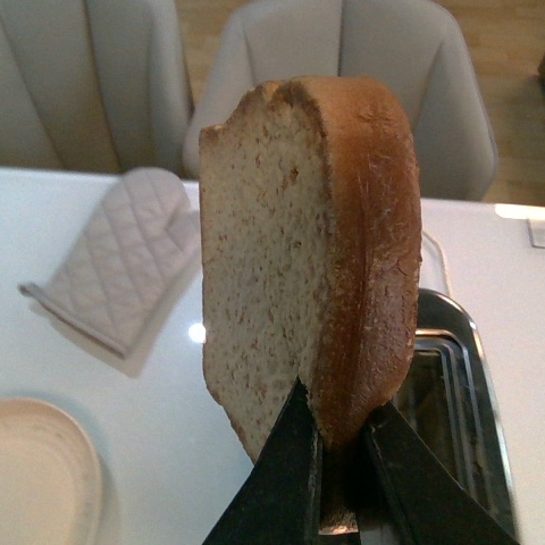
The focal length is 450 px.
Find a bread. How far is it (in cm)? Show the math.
Position in the image: (310, 193)
Opposite edges: (307, 77), (314, 417)
Size in pixels = √((314 − 307)² + (417 − 77)²) = 340 px
Actual size ≈ 6.6 cm
Distance from the camera = focal length × actual size ÷ size in pixels = 450 × 6.6 ÷ 340 = 8.7 cm
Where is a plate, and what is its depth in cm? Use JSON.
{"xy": [17, 474], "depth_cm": 45.4}
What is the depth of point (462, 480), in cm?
28.9
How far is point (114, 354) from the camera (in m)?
0.537
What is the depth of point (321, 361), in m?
0.079
